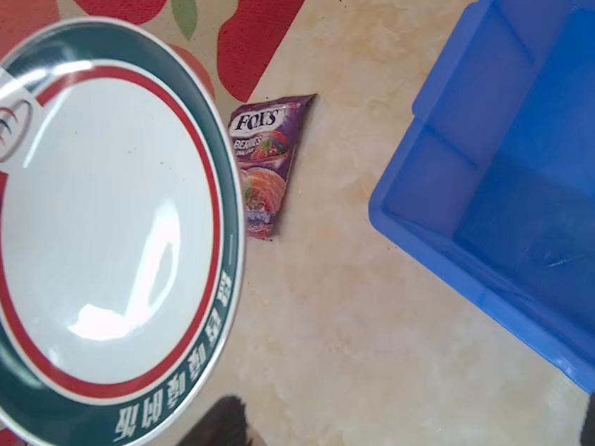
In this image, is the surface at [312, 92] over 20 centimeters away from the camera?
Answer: Yes.
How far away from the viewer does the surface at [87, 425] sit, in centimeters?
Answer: ~25.3 centimeters.
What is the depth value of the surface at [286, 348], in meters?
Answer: ~0.489 meters.
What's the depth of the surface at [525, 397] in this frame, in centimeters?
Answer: ~31.4 centimeters.
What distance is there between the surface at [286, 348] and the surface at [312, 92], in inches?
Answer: ~10.5 inches.
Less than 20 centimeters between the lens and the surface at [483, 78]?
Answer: No.
